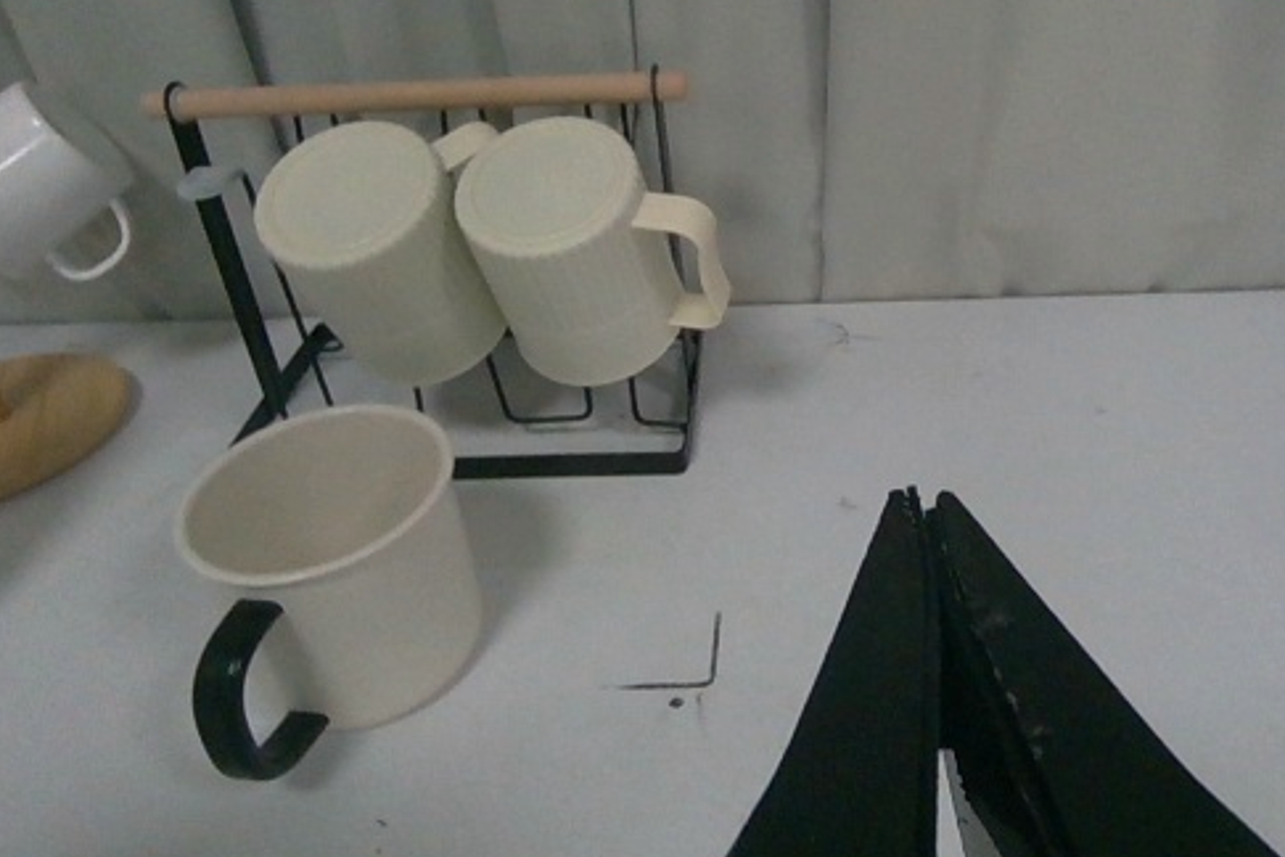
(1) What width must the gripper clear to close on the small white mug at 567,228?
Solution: around 3.1 inches
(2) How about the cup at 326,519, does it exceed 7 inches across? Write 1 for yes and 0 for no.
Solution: 0
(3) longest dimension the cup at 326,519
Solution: around 4.6 inches
